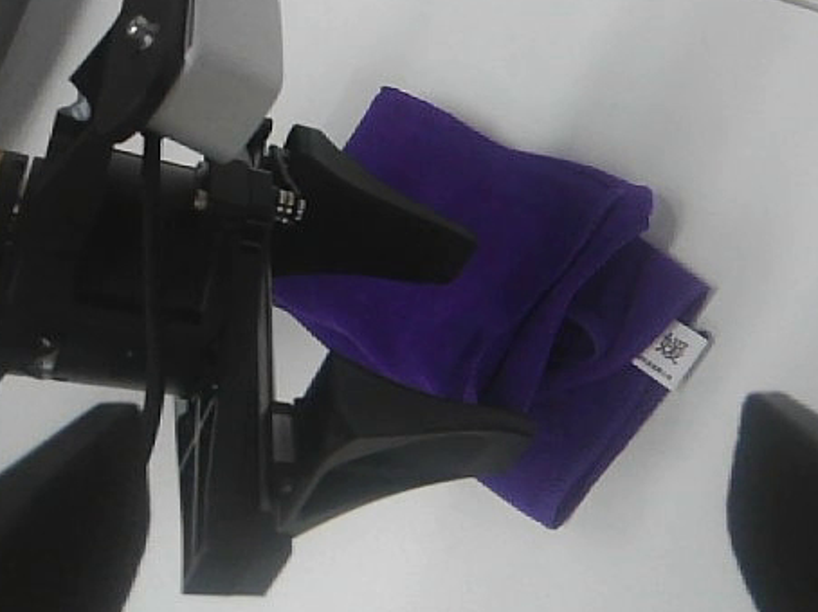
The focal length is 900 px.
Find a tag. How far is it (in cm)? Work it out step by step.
Pixel: (672, 355)
Endpoints: (652, 377), (691, 327)
Size in the image = √((691 − 652)² + (377 − 327)²) = 63 px
Actual size ≈ 2.5 cm
Depth = focal length × actual size / size in the image = 900 × 2.5 / 63 = 35.7 cm
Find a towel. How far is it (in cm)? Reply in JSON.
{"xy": [561, 297], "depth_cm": 36.6}
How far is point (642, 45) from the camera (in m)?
0.41
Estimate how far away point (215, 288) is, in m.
0.23
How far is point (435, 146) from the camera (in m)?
0.43
